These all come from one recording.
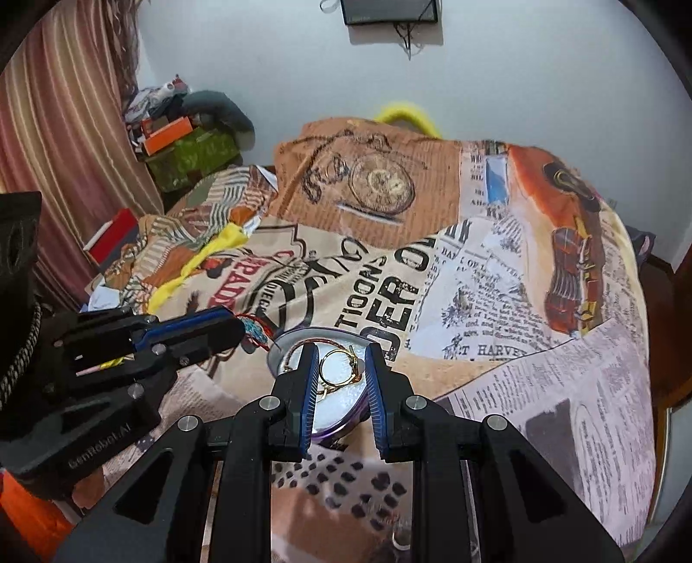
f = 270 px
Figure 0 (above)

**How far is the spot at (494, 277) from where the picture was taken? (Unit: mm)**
That's 280 millimeters.

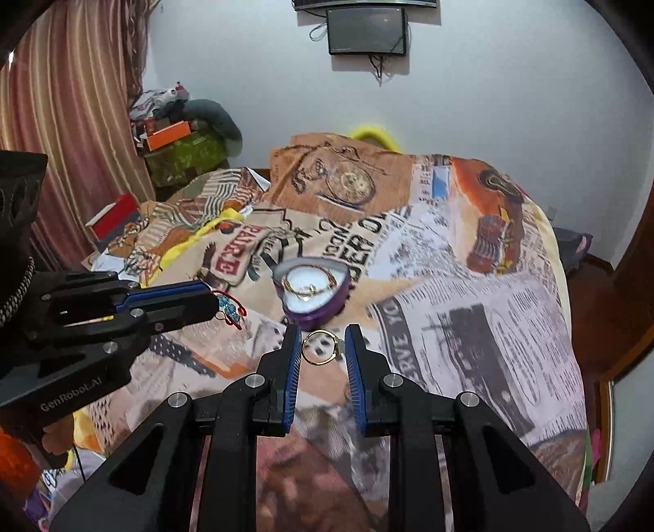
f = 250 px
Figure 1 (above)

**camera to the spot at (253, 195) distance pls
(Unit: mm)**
Roughly 983 millimeters.

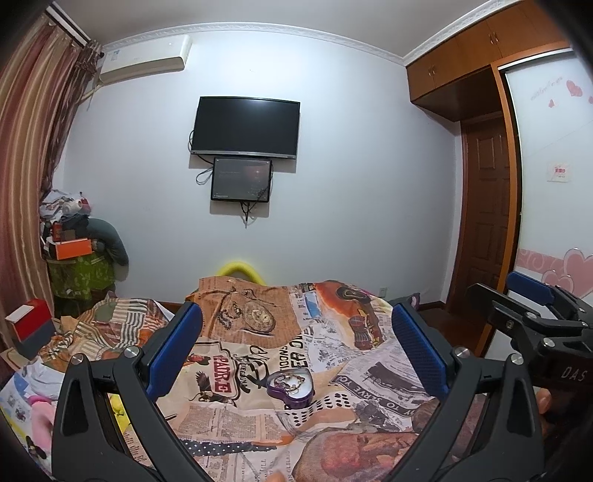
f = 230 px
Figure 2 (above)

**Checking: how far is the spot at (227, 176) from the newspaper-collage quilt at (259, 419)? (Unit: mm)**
Around 1371 millimeters.

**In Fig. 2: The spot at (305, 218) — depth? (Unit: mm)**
Close to 1632 millimeters.

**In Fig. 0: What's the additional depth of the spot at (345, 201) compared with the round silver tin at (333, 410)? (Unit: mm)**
Around 256 millimeters, I think.

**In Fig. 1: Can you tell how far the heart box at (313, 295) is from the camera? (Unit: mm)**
Somewhere near 306 millimeters.

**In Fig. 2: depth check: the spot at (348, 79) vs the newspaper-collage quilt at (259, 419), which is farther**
Probably the spot at (348, 79).

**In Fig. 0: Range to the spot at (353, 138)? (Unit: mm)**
Somewhere near 479 millimeters.

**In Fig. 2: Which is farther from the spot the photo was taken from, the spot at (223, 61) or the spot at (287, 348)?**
It would be the spot at (223, 61).

